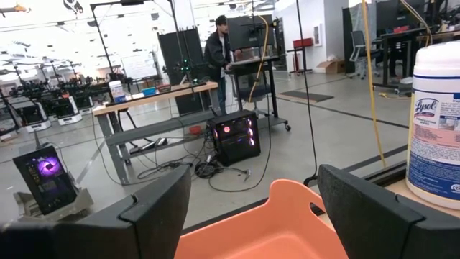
The planar move that aligns the end effector with the orange bin at (278, 231) is 5.4 cm right and 18.4 cm down.
Measured against the claw, the blue label at (433, 175) lies right.
The forward offset of the blue label at (433, 175) from the gripper's fingertips along the tool axis is 14.3 cm.
Along where the gripper points, the separation between its tips and the orange bin at (278, 231) is 15.9 cm.
For the arm to point straight at the blue label at (433, 175), its up/down shift in the gripper's own frame is 8.6 cm down.
